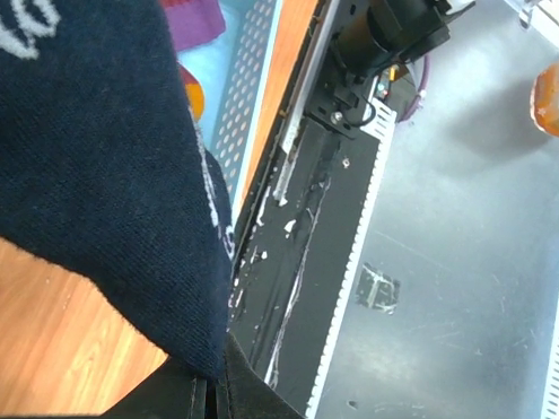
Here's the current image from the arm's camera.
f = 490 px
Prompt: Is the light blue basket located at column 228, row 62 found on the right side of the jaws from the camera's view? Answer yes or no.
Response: yes

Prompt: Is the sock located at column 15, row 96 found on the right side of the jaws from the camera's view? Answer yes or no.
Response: no

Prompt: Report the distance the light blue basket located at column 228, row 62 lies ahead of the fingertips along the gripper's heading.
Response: about 40.4 cm

